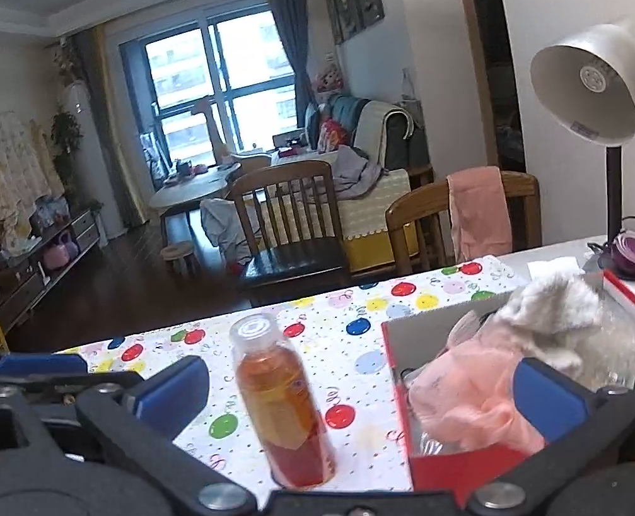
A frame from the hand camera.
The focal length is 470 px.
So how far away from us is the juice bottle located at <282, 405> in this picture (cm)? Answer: 36.8 cm.
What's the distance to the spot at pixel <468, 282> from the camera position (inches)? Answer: 26.9 in.
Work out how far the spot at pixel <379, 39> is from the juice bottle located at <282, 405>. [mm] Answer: 2510 mm.
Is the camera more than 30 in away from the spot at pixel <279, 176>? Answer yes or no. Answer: Yes.
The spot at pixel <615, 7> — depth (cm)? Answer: 61.5 cm.
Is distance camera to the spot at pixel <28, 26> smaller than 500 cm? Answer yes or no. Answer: Yes.
